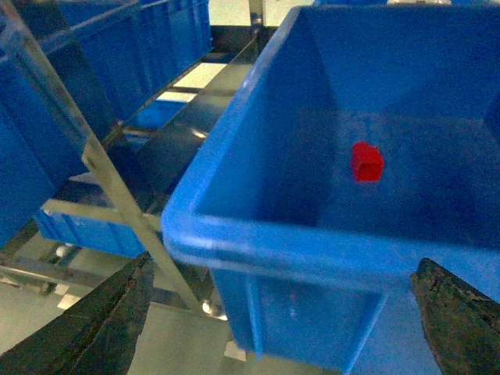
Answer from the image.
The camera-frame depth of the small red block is 40.2 cm.
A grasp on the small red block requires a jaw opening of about 4.2 cm.
